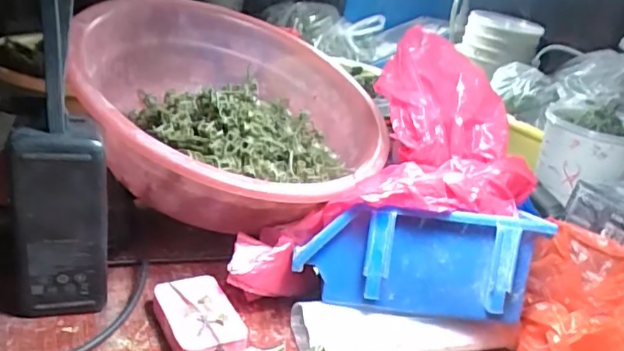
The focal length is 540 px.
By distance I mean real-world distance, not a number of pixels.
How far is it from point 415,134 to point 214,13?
9.01 inches

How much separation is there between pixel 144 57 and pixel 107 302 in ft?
0.691

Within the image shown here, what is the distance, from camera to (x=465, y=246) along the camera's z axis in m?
0.379

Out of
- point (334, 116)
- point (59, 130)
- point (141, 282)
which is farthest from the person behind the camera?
point (334, 116)

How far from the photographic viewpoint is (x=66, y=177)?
32.7 cm

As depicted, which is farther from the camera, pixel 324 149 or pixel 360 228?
pixel 324 149

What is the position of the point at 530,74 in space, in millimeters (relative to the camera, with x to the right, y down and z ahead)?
(319, -148, 786)

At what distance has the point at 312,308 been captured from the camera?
15.16 inches

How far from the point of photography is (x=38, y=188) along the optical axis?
0.326 meters

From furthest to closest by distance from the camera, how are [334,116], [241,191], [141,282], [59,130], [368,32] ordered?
1. [368,32]
2. [334,116]
3. [141,282]
4. [241,191]
5. [59,130]

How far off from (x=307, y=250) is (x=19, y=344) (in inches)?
7.55

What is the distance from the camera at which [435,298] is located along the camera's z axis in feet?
1.268

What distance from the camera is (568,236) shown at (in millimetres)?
500

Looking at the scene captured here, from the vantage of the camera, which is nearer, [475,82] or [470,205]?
[470,205]

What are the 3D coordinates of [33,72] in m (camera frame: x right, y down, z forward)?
(-0.269, -0.099, 0.542)

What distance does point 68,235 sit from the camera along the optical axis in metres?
0.345

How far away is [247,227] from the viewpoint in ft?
1.399

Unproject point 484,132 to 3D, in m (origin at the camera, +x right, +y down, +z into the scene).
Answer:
(0.139, -0.035, 0.435)

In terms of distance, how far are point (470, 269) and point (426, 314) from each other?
4.6 cm

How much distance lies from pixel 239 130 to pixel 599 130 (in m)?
0.404

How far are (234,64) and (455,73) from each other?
0.785 ft

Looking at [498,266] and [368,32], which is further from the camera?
[368,32]

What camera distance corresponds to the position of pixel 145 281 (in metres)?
0.421
